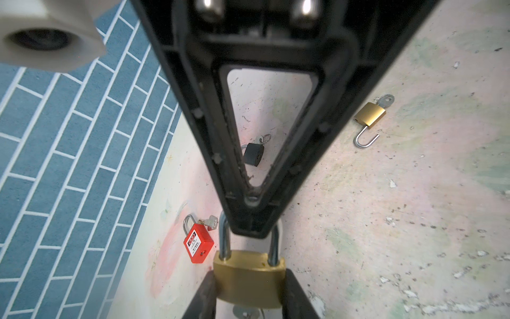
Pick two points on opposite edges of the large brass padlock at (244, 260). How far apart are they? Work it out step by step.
True size ≈ 3.5 cm
Edge pixels: (214, 256), (285, 267)
Apparent size = √((285 − 214)² + (267 − 256)²) = 72 px
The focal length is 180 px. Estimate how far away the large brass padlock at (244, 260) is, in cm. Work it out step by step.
Depth = focal length × true size / apparent size = 180 × 3.5 / 72 = 8.8 cm
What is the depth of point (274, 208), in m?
0.067
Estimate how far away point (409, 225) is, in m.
0.148
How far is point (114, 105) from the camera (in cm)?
45.5
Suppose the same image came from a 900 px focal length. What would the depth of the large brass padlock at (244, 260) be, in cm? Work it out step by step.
Depth = focal length × true size / apparent size = 900 × 3.5 / 72 = 43.8 cm
